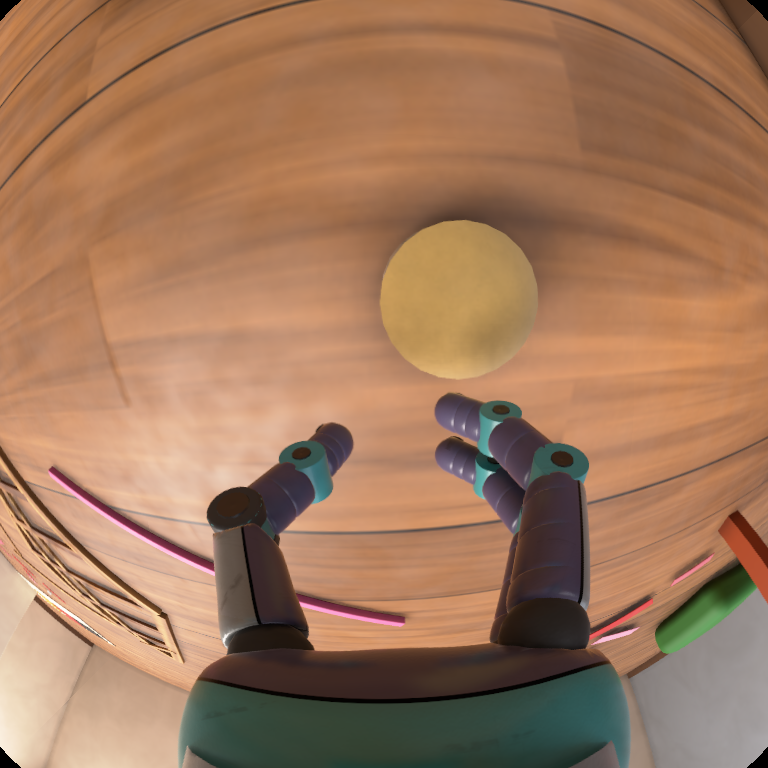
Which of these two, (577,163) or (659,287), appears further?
(659,287)

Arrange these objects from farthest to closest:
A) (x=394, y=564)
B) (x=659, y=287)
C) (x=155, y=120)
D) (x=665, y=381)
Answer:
(x=394, y=564)
(x=665, y=381)
(x=659, y=287)
(x=155, y=120)

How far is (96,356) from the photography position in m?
0.181

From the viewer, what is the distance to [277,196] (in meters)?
0.143

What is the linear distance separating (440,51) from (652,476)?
1.248 ft

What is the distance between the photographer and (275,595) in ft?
0.172

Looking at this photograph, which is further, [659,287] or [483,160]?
[659,287]

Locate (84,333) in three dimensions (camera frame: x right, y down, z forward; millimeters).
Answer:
(-240, -40, 173)

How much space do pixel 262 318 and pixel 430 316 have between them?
0.102 m

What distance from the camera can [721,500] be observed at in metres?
0.263

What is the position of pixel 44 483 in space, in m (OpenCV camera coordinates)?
(-0.512, 0.150, 0.265)

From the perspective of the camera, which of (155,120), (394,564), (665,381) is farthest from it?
(394,564)

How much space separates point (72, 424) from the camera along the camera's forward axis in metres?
0.212

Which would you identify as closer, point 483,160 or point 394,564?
point 483,160

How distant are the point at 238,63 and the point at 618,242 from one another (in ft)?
0.832

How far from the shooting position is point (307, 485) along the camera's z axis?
0.294ft

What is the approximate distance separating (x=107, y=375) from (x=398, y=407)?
9.13 inches

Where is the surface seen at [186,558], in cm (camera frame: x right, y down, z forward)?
(-22.0, 19.4, 27.0)

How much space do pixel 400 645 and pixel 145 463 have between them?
0.433 metres

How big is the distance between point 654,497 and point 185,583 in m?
0.591

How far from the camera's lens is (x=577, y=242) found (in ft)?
0.488

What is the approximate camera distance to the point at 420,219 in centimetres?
14.9

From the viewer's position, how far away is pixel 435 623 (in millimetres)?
332
